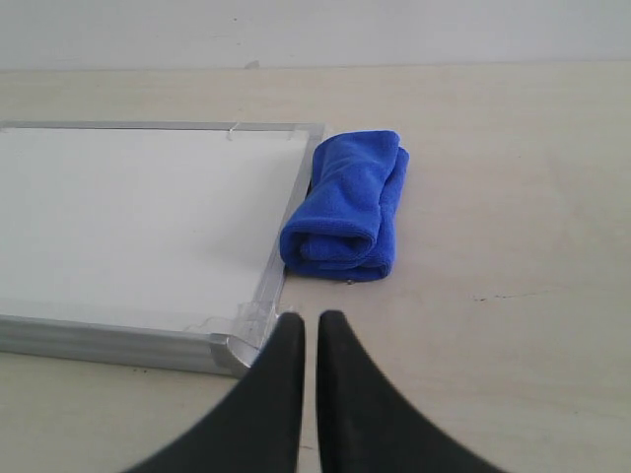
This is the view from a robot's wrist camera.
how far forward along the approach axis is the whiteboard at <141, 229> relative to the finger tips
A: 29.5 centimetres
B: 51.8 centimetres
A
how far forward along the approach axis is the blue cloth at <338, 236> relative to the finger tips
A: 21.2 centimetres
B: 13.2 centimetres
A
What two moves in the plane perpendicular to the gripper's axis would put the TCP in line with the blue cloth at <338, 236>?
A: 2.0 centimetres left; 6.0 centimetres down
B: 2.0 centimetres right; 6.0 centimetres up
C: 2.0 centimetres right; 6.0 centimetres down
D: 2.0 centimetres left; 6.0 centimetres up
C
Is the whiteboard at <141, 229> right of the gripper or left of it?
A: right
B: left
B
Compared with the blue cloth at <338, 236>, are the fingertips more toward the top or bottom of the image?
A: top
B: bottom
B
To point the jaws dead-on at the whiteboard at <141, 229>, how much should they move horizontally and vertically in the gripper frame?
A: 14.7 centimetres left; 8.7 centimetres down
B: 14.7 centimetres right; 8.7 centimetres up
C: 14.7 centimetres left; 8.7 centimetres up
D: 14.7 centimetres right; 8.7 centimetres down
A
